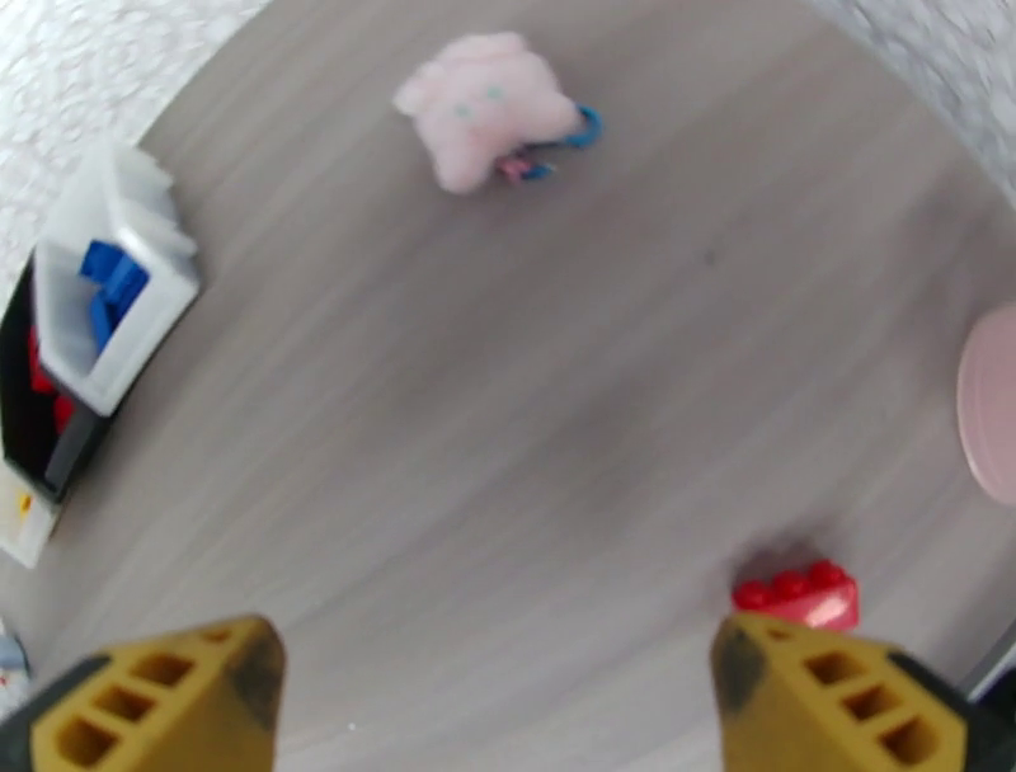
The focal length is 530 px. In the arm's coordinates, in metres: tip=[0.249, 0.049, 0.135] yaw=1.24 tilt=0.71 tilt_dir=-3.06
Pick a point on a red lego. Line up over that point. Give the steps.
Red lego: at (823, 598)
Going straight down, the gripper lands at: (609, 557)
Error right in the picture ~ 0.084 m
Error up in the picture ~ -0.014 m
Picture right, in the arm's axes = (cos(yaw), sin(yaw)) = (cos(1.24), sin(1.24)) = (0.325, 0.946)
Picture up, in the arm's axes = (-sin(yaw), cos(yaw)) = (-0.946, 0.325)
Move = error right * picture right + error up * picture up = 0.084 * (0.325, 0.946) + (-0.014) * (-0.946, 0.325) = (0.041, 0.075) m
New position = tip + move = (0.249, 0.049) + (0.041, 0.075) = (0.290, 0.124) m
Length of the move = sqrt(0.041**2 + 0.075**2) = 0.085 m
Lined up before the move (within 0.02 m)? 0.085 >= 0.02, so no
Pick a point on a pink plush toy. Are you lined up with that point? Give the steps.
Pink plush toy: at (484, 100)
Going straight down, the gripper lands at: (609, 557)
Error right in the picture ~ -0.037 m
Error up in the picture ~ 0.193 m
Picture right, in the arm's axes = (cos(yaw), sin(yaw)) = (cos(1.24), sin(1.24)) = (0.325, 0.946)
Picture up, in the arm's axes = (-sin(yaw), cos(yaw)) = (-0.946, 0.325)
Move = error right * picture right + error up * picture up = -0.037 * (0.325, 0.946) + 0.193 * (-0.946, 0.325) = (-0.195, 0.028) m
New position = tip + move = (0.249, 0.049) + (-0.195, 0.028) = (0.054, 0.077) m
Length of the move = sqrt((-0.195)**2 + 0.028**2) = 0.197 m
Lined up (within 0.02 m)? 0.197 >= 0.02, so no
